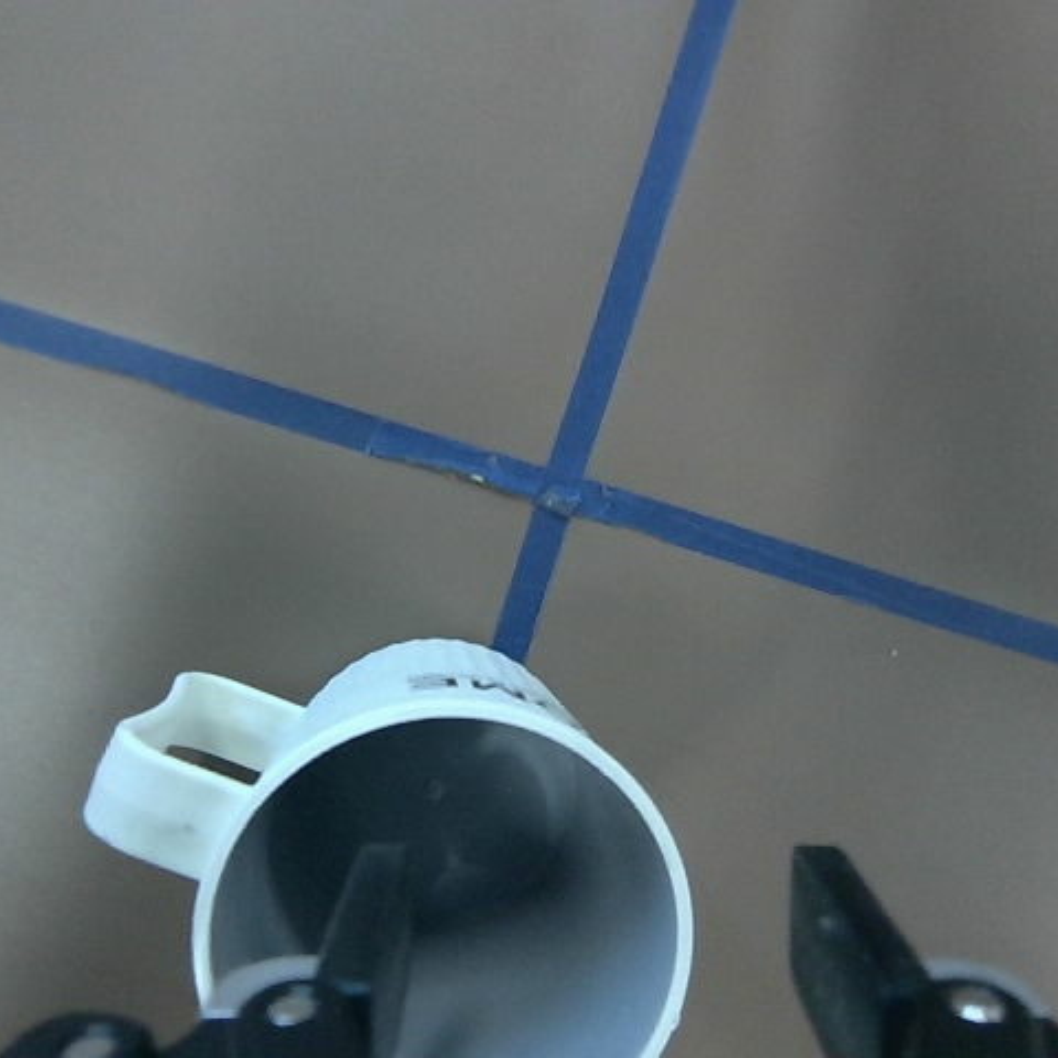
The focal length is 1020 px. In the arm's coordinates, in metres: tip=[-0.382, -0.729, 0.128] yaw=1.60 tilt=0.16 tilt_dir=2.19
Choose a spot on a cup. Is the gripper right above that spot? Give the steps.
Cup: at (435, 750)
Spot straight below the gripper: (511, 743)
Error right in the image ≈ -0.020 m
Error up in the image ≈ -0.001 m
Image right, in the arm's axes = (cos(yaw), sin(yaw)) = (cos(1.60), sin(1.60)) = (-0.029, 1.000)
Image up, in the arm's axes = (-sin(yaw), cos(yaw)) = (-1.000, -0.029)
Move = error right × image right + error up × image up = -0.020 × (-0.029, 1.000) + (-0.001) × (-1.000, -0.029) = (0.002, -0.020) m
New position = tip + move = (-0.382, -0.729) + (0.002, -0.020) = (-0.380, -0.749) m
Distance to move = √(0.002² + (-0.020)²) = 0.02010 m
Lined up (within 0.02 m)? 0.02010 ≥ 0.02, so no
